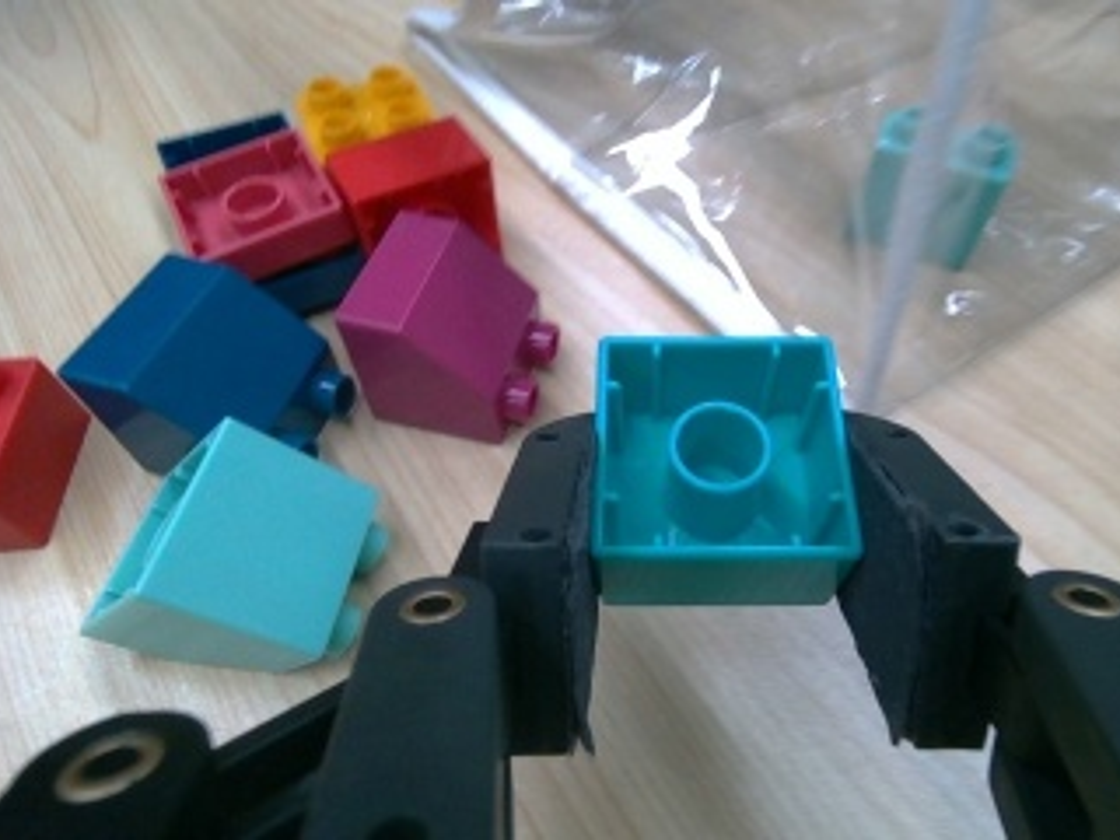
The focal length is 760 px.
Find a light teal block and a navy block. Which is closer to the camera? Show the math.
Light teal block: at (243, 554), depth: about 11.4 cm
Navy block: at (190, 358), depth: about 13.4 cm
Comparison: 11.4 < 13.4
Closer: light teal block
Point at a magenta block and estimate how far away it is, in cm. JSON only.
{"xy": [439, 327], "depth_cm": 14.3}
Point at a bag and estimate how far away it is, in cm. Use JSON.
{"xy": [1034, 120], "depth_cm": 24.2}
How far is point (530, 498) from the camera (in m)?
0.08
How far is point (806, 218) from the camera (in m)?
0.21
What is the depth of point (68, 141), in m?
0.21
